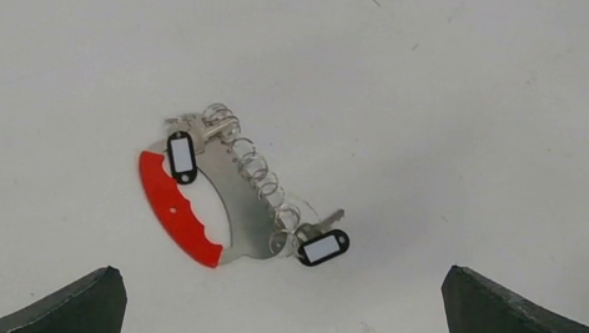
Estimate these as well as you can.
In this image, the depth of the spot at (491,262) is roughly 0.481 m.
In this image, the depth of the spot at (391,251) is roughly 0.465 m.
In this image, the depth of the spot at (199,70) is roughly 0.518 m.
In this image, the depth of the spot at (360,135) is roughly 0.518 m.
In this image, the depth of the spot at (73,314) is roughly 0.110 m.
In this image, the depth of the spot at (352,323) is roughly 0.428 m.
